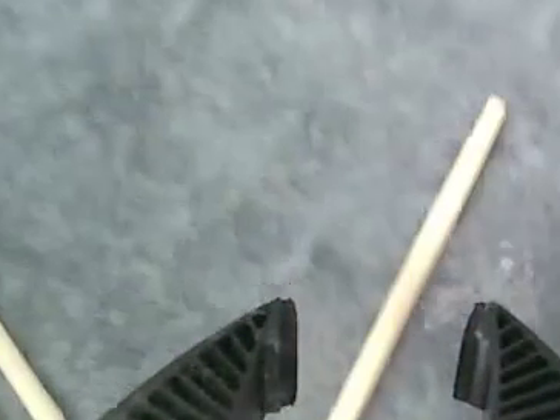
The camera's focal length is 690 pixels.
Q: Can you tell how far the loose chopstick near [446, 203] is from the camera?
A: Roughly 159 millimetres
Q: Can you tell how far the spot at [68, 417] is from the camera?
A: Roughly 178 millimetres
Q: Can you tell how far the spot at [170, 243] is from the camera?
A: Roughly 171 millimetres
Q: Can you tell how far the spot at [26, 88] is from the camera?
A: Roughly 173 millimetres
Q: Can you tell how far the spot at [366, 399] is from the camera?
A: Roughly 165 millimetres
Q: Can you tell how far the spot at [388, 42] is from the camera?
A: Roughly 160 millimetres
